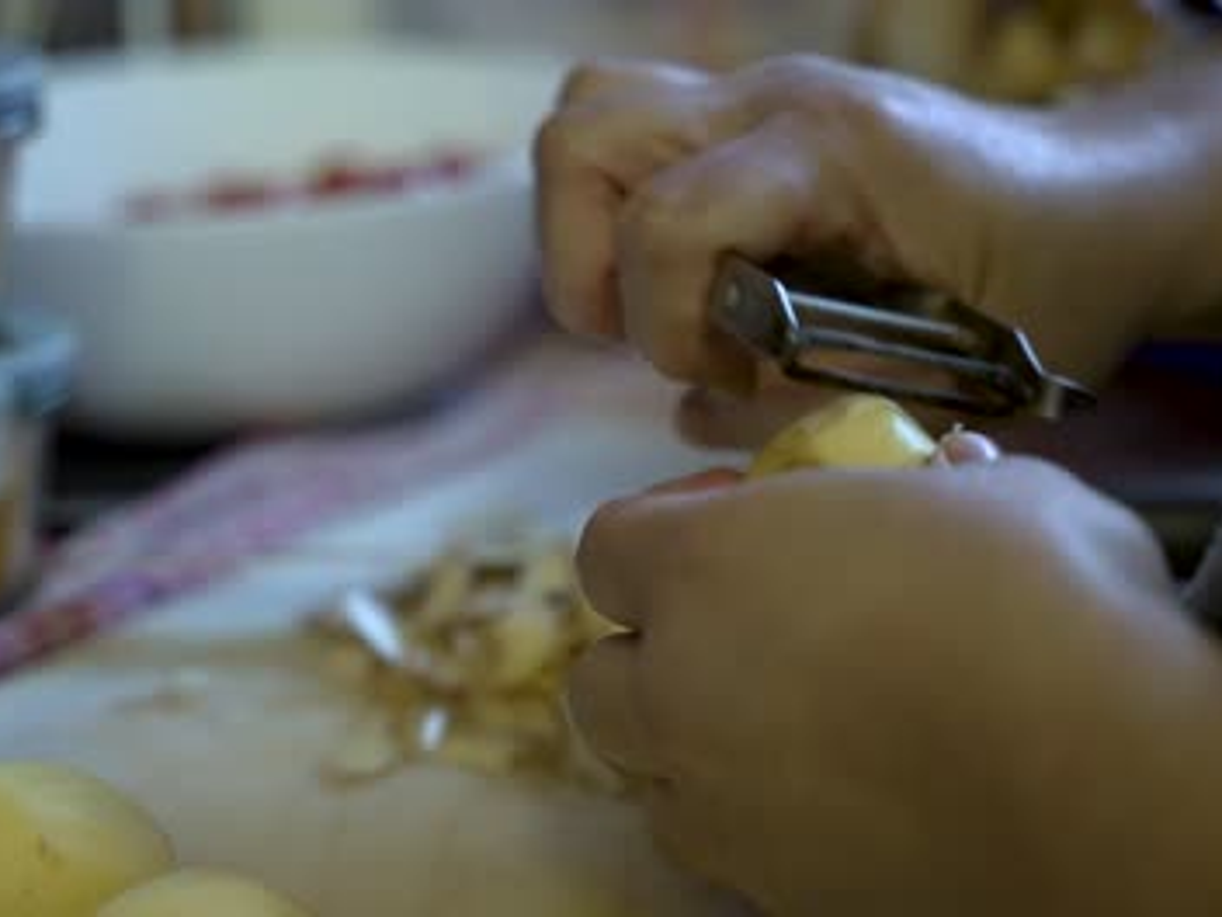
[request] So how far away from us is the vegetable peeler at <893, 345> in this picture?
[reply] 735 mm, roughly.
[request] What's the straight distance from the peeled potato at <848, 439> over to the vegetable peeler at <893, 345>?
[reply] Roughly 55 mm.
[request] What's the distance to the peeled potato at <848, 439> from the camera position?
[reply] Maybe 688 mm.
